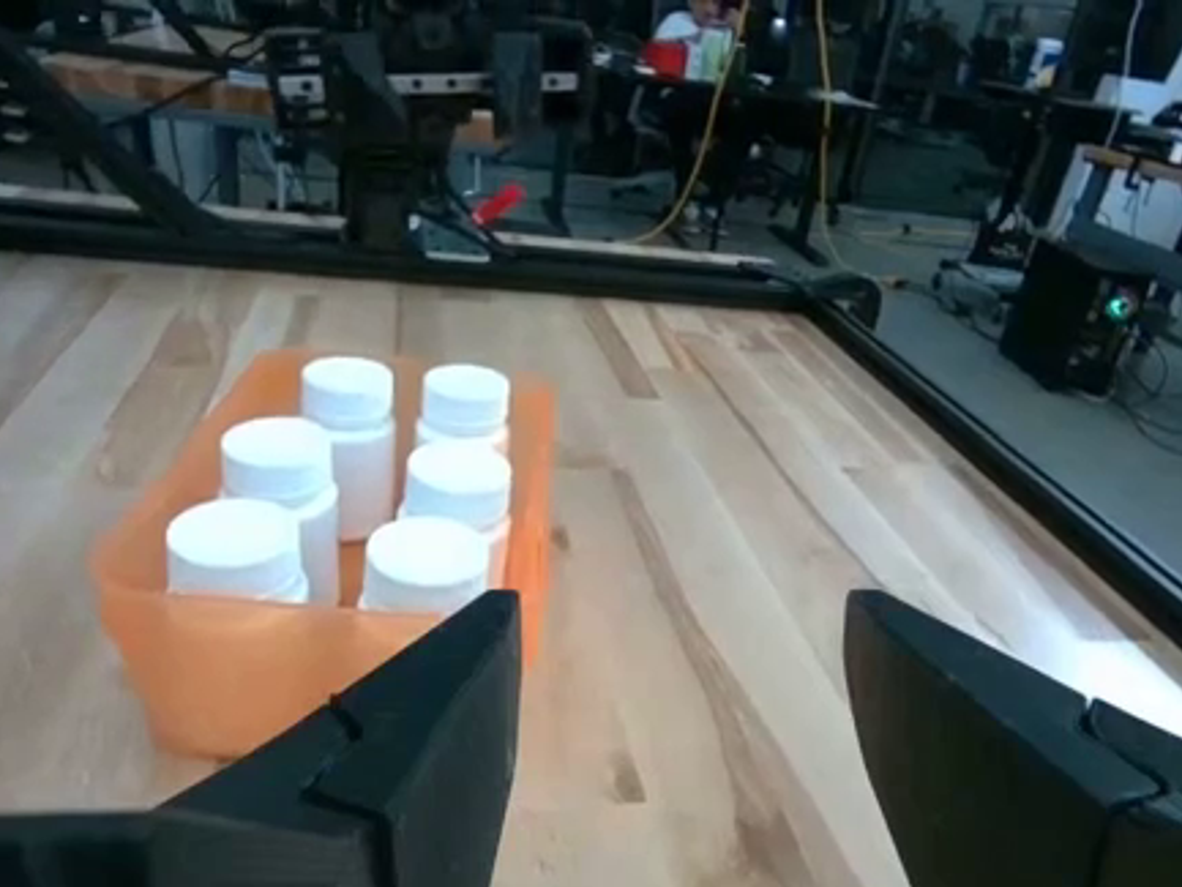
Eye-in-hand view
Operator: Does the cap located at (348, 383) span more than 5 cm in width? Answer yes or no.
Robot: No.
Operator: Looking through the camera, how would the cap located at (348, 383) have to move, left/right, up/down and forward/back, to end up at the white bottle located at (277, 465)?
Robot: Left 0.5 cm, down 3.3 cm, back 5.7 cm.
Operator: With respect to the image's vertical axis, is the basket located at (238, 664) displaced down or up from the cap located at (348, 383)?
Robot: Down.
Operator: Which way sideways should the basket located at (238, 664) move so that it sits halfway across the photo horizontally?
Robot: Right.
